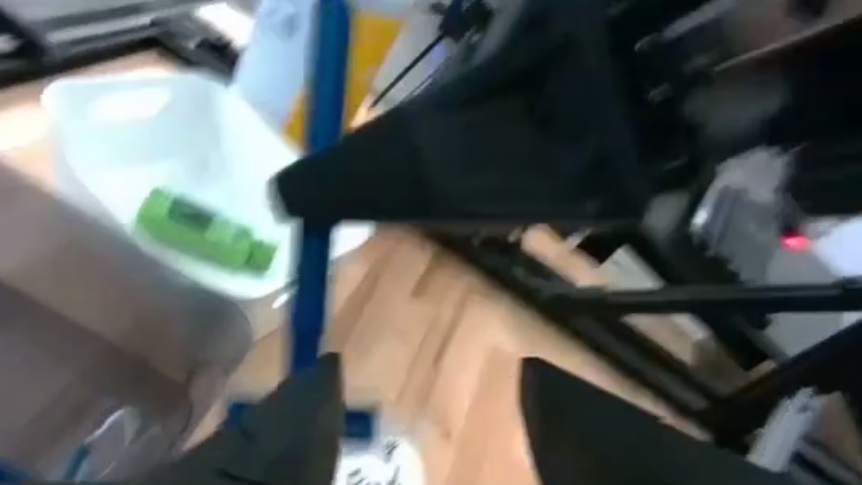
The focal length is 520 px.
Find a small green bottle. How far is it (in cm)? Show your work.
Pixel: (178, 224)
Edge pixels: (142, 207), (269, 264)
Apparent span = √((269 - 142)² + (264 - 207)²) = 139 px
True span ≈ 9.6 cm
Depth = focal length × true span / apparent span = 520 × 9.6 / 139 = 35.9 cm
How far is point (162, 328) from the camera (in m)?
0.336
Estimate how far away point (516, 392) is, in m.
0.460
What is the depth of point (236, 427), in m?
0.073
